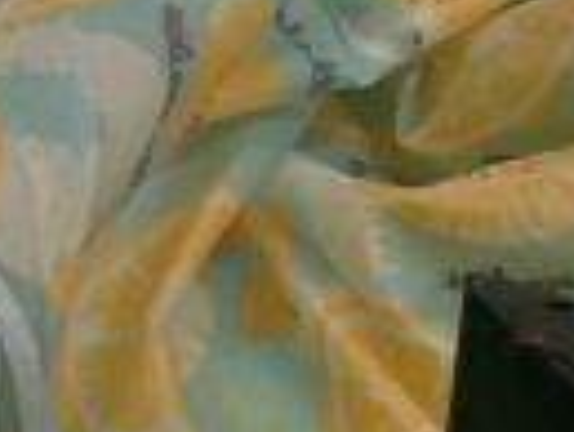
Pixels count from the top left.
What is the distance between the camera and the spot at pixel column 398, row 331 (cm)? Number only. 13.9
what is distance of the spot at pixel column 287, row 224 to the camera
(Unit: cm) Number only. 15.7
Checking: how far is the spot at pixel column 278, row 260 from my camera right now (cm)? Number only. 15.5
